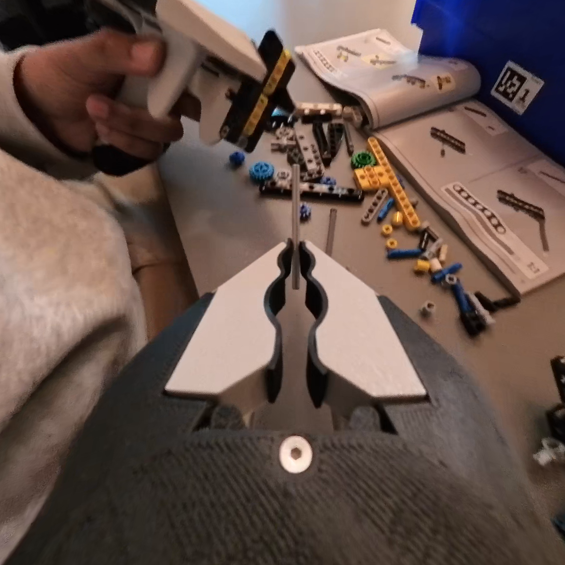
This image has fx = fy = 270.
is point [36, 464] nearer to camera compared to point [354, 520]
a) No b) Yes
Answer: a
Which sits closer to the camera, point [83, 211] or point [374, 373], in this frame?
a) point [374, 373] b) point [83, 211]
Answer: a
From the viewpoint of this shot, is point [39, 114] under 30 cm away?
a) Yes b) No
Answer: a
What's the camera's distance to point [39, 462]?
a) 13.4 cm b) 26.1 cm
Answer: a
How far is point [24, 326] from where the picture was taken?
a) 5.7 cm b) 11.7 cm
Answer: b
